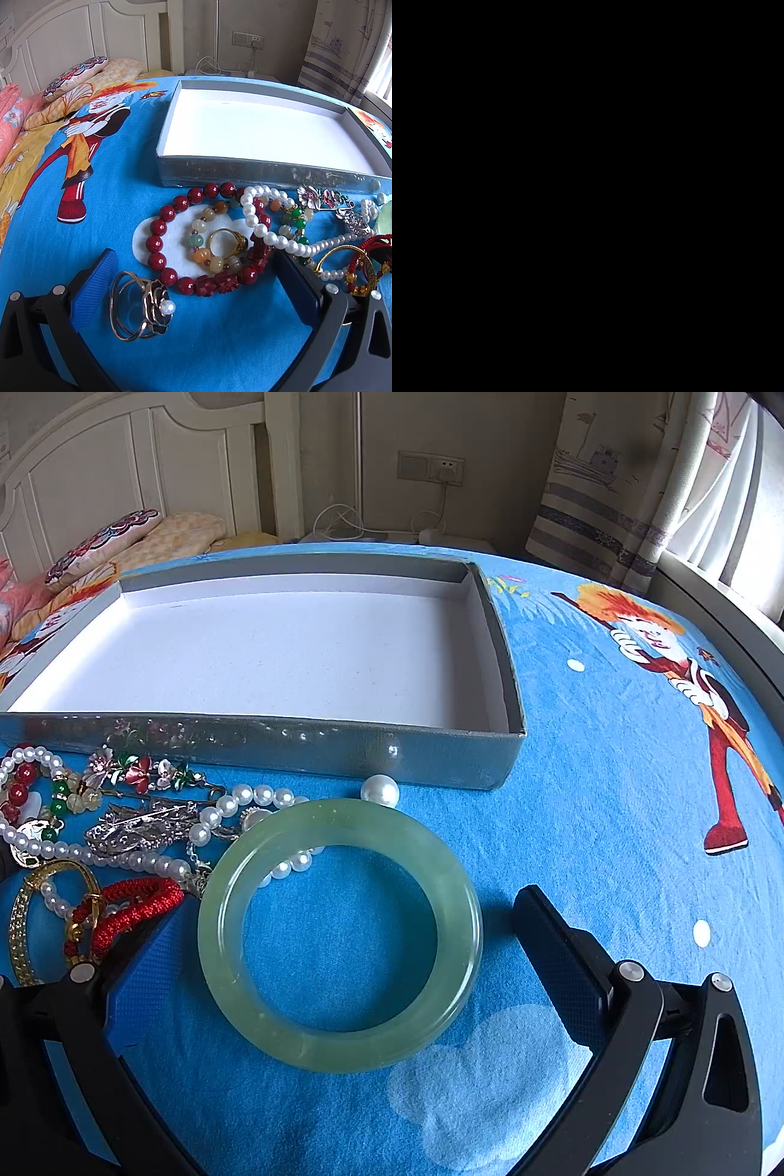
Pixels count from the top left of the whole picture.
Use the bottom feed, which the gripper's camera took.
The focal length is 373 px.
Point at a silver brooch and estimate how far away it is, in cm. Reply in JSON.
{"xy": [139, 828], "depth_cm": 11.7}
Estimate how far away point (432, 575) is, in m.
0.219
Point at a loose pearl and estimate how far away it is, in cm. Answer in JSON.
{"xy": [378, 789], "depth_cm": 12.7}
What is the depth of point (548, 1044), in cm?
8.3
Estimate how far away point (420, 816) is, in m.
0.133
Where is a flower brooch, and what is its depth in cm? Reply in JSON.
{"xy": [133, 768], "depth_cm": 13.6}
